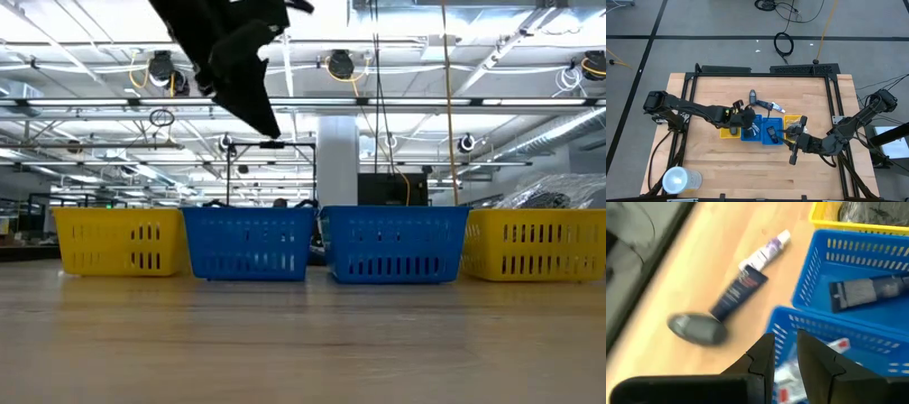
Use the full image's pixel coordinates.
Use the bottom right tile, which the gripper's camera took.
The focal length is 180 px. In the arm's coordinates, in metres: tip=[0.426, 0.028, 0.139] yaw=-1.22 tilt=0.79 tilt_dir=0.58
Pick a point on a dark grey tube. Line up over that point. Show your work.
Dark grey tube: pixel (874, 290)
Going straight down, the gripper lands at: (799, 362)
Error right in the picture ≈ 0.099 m
Error up in the picture ≈ 0.080 m
Picture right, in the arm's axes = (cos(yaw), sin(yaw)) = (cos(-1.22), sin(-1.22)) = (0.344, -0.939)
Picture up, in the arm's axes = (-sin(yaw), cos(yaw)) = (0.939, 0.344)
Move = error right · picture right + error up · picture up = 0.099 · (0.344, -0.939) + 0.080 · (0.939, 0.344) = (0.109, -0.065) m
Target = tip + move = (0.426, 0.028) + (0.109, -0.065) = (0.535, -0.037) m
Distance to move = √(0.109² + (-0.065)²) = 0.127 m
Lined up before moving (within 0.02 m)? 0.127 ≥ 0.02, so no
